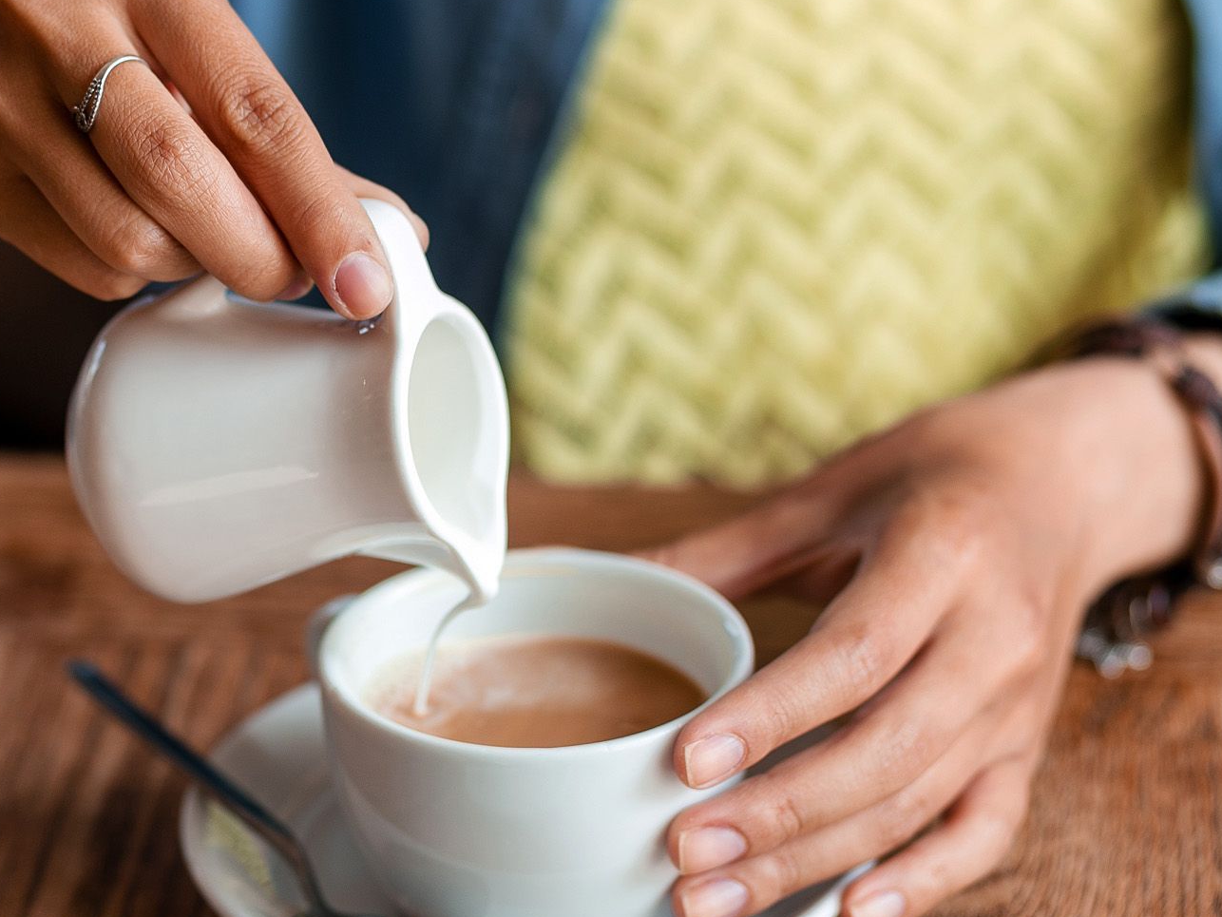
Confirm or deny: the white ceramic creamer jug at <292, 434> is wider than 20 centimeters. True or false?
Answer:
false
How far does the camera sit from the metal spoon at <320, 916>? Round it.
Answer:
45 centimeters
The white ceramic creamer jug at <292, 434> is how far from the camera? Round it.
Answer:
41 centimeters
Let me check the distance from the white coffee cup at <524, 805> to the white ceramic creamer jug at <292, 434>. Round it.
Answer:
9 centimeters
